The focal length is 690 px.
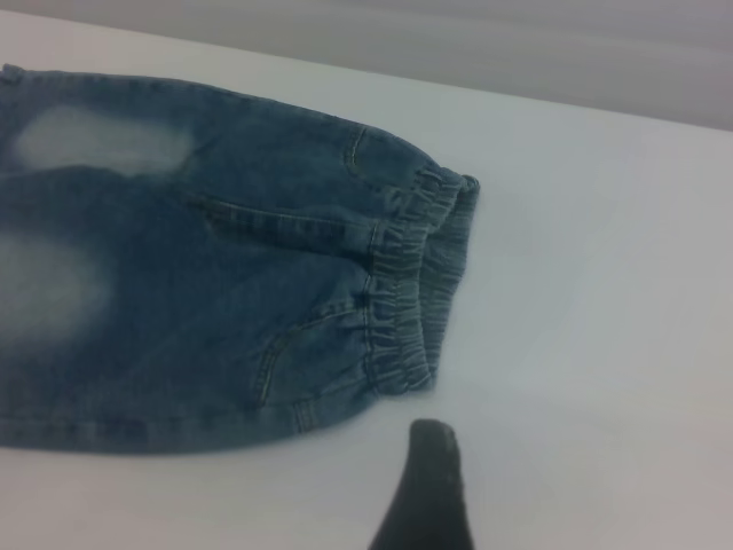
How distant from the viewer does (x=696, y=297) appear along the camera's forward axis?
0.557 m

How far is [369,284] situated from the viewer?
1.759 feet

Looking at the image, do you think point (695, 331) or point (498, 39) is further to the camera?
point (498, 39)

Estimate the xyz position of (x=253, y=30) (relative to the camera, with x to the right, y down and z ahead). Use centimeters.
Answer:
(-12.5, -29.5, 82.1)

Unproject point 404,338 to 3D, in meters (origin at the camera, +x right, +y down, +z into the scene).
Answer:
(0.032, 0.041, 0.507)

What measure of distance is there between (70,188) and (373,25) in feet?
1.271

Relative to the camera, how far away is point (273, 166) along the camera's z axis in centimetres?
63.2

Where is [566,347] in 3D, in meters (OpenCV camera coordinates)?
(0.153, 0.049, 0.521)

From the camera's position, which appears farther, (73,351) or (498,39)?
(498,39)

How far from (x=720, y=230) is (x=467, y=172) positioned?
0.728ft

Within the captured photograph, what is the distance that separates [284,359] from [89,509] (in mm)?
155

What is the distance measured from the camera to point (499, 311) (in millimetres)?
541

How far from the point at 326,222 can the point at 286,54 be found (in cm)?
35.3

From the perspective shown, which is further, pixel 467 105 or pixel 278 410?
pixel 467 105

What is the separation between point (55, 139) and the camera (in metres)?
0.644

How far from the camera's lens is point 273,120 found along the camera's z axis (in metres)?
0.674

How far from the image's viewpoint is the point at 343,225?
22.16 inches

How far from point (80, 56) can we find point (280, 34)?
8.69 inches

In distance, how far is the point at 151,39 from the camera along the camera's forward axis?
2.568ft

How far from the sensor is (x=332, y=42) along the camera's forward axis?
0.810 m

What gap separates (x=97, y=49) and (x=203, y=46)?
11.4cm
